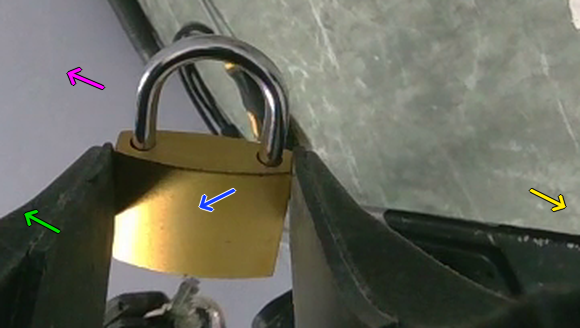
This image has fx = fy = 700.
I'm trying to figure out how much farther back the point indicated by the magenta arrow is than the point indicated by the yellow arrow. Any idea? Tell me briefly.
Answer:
Roughly 333 mm farther from the camera.
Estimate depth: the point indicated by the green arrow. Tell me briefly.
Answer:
Depth: 101 mm.
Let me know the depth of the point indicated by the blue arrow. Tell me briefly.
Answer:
Approximately 145 mm.
